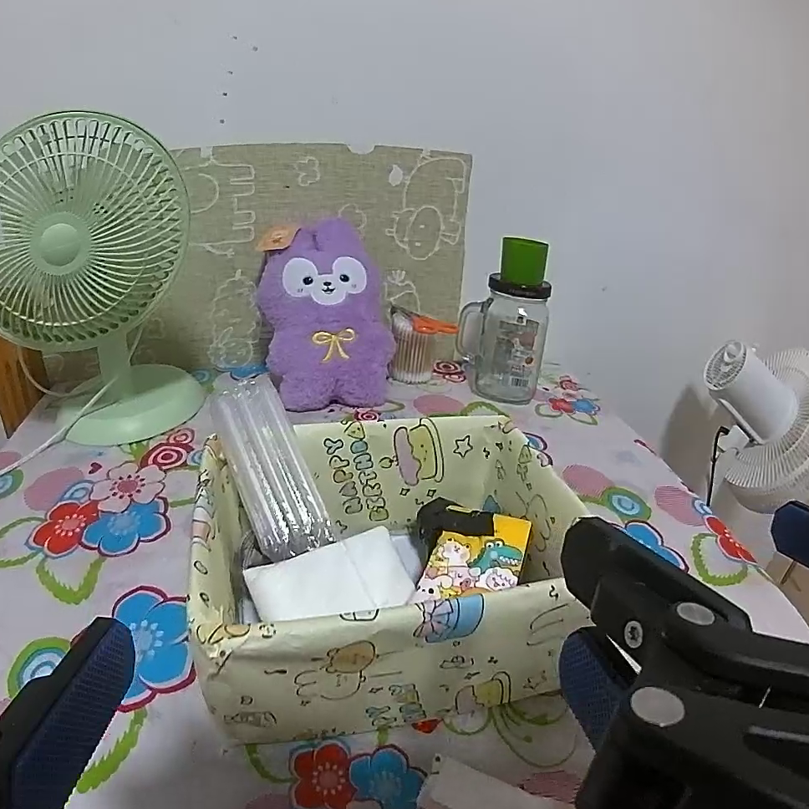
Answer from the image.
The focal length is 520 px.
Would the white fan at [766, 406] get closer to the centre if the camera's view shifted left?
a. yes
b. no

b

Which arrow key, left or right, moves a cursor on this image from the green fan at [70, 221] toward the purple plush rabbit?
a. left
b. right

b

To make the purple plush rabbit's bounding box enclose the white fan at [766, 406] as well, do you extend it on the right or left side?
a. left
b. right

b

